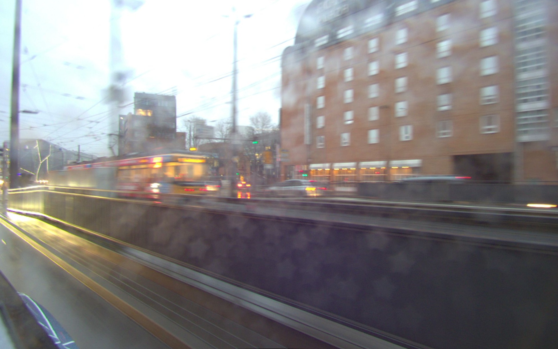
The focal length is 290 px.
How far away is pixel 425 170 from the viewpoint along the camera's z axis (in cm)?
3150

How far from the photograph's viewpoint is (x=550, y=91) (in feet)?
81.6

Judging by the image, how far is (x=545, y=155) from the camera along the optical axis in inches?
1003

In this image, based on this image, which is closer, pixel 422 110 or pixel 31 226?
pixel 31 226

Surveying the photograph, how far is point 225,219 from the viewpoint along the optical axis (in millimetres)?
10713

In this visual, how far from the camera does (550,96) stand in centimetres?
2485

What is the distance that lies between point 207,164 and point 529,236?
1518 centimetres

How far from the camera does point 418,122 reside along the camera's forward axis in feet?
105

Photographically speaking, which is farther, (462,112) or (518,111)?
(462,112)

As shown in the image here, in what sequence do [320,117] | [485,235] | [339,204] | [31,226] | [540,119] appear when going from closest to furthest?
[485,235] → [31,226] → [339,204] → [540,119] → [320,117]

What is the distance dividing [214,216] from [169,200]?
6.90 m

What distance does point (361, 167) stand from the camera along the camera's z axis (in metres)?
36.1

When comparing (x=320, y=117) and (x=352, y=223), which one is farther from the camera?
(x=320, y=117)

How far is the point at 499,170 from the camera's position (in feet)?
132

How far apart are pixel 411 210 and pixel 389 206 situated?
0.83 meters

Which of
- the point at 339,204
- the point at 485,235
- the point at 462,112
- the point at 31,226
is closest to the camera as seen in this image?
the point at 485,235

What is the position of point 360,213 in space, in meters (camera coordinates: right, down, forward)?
(3.53, 1.58, 11.91)

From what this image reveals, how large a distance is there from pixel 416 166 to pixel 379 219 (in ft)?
78.8

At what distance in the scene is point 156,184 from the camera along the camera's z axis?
18162 millimetres

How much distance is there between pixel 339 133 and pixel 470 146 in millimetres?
14967

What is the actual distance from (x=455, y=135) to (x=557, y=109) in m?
7.61

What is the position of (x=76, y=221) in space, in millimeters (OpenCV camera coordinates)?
(-4490, 1044, 6560)

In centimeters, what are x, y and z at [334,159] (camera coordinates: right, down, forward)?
(808, -188, 3929)
